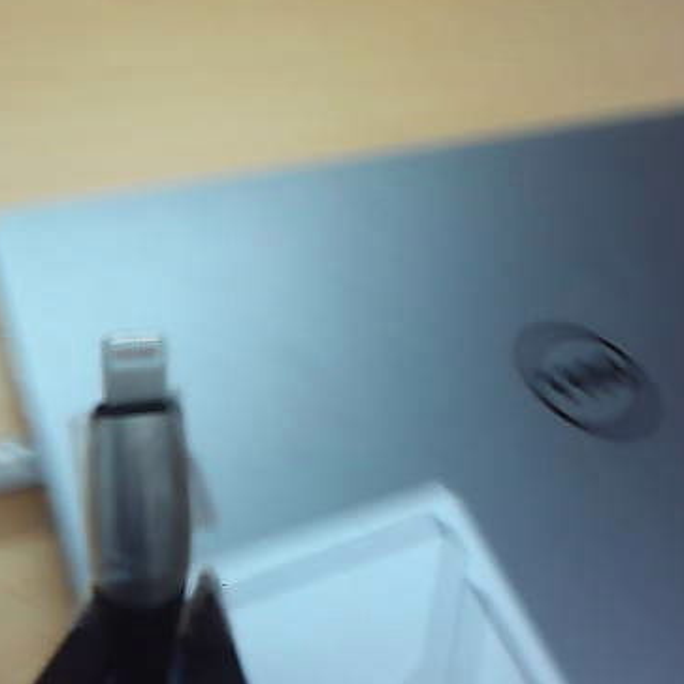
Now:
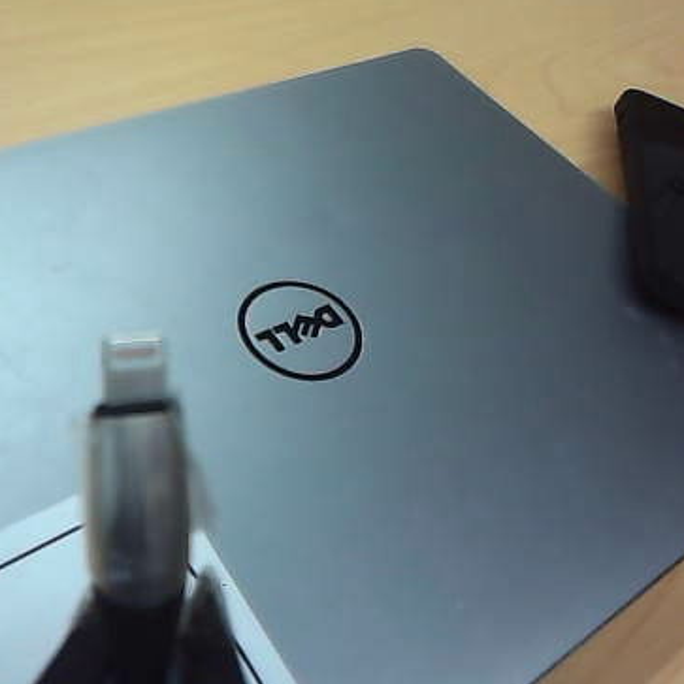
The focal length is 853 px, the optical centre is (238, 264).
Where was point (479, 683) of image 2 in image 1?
out of view
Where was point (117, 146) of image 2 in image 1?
[392, 171]
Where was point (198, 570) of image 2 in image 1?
[493, 603]
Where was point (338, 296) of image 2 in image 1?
[619, 347]
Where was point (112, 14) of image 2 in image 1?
[369, 41]
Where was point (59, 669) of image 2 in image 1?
on the gripper
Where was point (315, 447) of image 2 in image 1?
[604, 499]
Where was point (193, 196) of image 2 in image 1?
[467, 229]
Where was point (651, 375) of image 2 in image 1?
out of view
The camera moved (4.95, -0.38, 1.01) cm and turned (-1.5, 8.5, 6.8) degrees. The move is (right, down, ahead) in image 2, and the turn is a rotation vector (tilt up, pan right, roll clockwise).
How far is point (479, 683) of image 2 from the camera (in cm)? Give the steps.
Same point in image 1: out of view, so can't triangulate
Depth by eye ≈ 20.5 cm
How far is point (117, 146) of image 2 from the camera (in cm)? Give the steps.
Same point in image 1: (392, 171)
Lens distortion: small
Corrected for the turn = (392, 171) rotated by (1.5, -8.5, -6.8) degrees = (251, 140)
Disparity in x = 251 - 117 = 134 px
Pixels from centre = 251 - 238 = 13 px
Depth = (focal length · move right - pixels from centre · move ahead) / disparity = (853 · 4.95 - 13 · 1.01) / 134 = (4222.35 - 13.13) / 134 = 4209.22 / 134 = 31.4 cm
